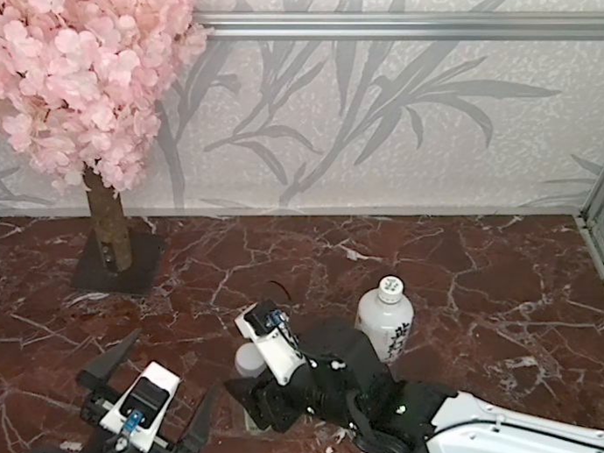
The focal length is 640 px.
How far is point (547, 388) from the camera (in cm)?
99.8
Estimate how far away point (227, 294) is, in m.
1.11
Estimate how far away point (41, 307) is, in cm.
109.7
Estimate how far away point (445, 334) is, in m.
1.06
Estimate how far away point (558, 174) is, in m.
1.21
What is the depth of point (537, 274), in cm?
114.3
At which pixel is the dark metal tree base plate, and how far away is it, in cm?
(93, 273), 113.5 cm
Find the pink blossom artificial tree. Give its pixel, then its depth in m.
(89, 46), 0.650 m
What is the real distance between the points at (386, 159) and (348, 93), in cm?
16.4
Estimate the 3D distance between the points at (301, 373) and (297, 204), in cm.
60.0
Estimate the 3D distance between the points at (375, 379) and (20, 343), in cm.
65.2
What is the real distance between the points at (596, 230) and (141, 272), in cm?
88.9
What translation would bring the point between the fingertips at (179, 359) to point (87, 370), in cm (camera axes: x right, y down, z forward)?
-8.2, 0.1, -6.3
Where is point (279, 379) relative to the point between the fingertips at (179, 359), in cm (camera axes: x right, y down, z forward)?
10.7, 2.8, 3.6
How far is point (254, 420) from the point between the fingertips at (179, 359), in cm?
11.9
